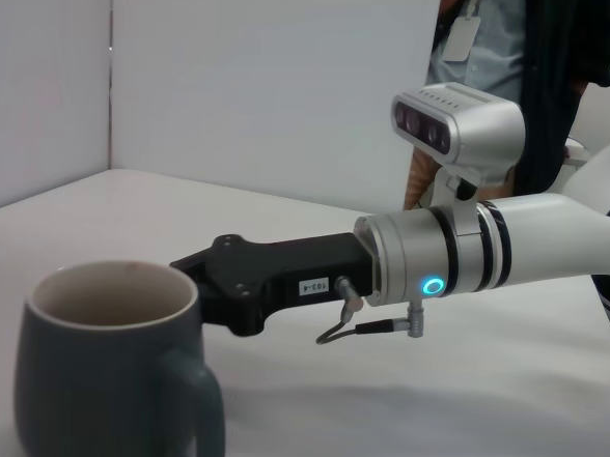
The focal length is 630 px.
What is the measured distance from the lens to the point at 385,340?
474 mm

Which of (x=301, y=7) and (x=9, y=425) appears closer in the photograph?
(x=9, y=425)

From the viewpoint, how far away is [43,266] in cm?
53.3

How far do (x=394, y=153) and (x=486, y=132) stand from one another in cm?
42.2

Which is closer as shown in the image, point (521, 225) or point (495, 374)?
point (521, 225)

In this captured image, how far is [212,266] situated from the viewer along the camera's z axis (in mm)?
350

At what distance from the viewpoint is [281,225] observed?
70.1 centimetres

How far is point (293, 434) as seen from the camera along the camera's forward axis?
358mm

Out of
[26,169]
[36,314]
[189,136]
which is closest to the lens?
[36,314]

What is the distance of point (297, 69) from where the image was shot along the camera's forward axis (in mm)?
737

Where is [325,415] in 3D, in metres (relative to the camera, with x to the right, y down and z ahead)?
(0.012, 0.111, 0.379)

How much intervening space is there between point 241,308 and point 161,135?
52.9cm

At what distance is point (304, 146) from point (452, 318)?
0.32m

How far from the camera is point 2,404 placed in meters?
0.36

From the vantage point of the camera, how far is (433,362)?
453mm

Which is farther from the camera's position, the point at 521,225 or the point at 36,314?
the point at 521,225

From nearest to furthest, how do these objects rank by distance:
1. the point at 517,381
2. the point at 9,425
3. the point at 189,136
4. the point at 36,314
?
the point at 36,314 < the point at 9,425 < the point at 517,381 < the point at 189,136

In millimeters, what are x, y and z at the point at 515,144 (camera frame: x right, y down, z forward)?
(105, -42, 319)

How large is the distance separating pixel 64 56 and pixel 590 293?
60.1 centimetres

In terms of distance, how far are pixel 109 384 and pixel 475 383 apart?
0.26m

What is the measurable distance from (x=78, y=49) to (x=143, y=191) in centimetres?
17.7

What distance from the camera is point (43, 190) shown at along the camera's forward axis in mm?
719

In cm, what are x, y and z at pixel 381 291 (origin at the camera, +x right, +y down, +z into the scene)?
(4.3, 3.6, 35.7)
